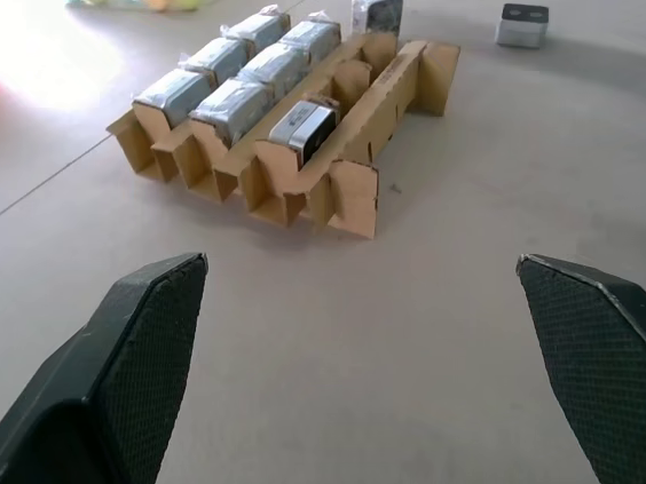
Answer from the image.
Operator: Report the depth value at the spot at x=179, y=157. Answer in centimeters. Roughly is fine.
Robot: Roughly 25 cm.
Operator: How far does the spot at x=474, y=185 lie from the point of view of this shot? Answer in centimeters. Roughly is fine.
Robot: Roughly 26 cm.
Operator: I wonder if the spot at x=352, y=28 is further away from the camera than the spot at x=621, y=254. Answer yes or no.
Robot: Yes.
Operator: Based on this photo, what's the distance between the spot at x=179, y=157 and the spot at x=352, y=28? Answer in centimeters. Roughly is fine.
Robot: Roughly 22 cm.
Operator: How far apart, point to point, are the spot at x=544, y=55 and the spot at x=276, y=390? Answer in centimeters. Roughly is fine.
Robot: Roughly 34 cm.
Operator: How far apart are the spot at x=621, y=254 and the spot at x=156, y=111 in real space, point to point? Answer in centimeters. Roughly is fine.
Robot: Roughly 26 cm.
